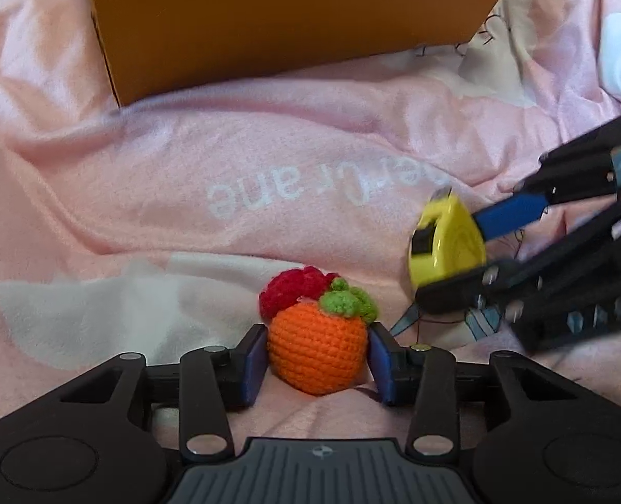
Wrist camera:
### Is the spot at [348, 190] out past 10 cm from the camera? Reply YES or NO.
YES

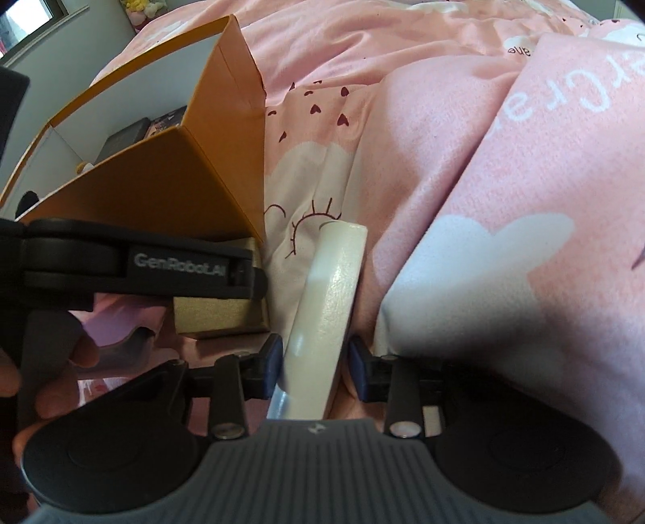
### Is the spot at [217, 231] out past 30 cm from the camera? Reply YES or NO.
NO

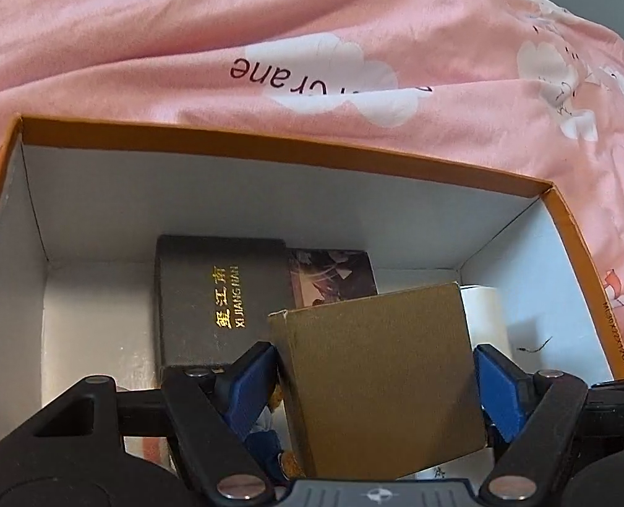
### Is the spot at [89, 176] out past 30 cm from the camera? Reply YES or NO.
NO

